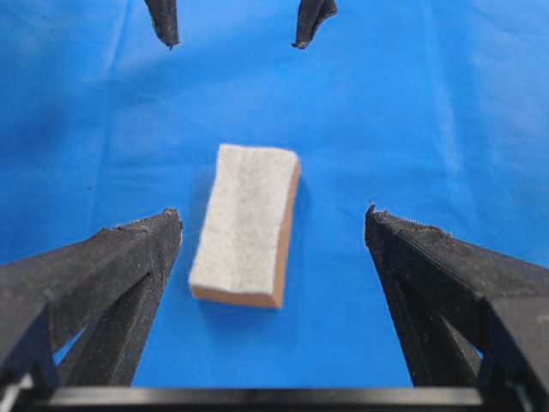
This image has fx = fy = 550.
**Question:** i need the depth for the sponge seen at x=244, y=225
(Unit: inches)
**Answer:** 13.7

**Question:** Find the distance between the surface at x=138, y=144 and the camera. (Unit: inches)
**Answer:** 16.7

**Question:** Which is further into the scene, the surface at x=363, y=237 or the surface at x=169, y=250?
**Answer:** surface at x=363, y=237

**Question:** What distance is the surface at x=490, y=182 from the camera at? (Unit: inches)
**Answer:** 14.7

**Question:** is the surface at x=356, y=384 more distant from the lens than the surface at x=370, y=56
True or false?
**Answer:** False.

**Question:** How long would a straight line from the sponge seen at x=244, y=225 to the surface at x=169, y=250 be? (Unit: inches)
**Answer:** 7.6

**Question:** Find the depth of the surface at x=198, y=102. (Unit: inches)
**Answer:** 17.0

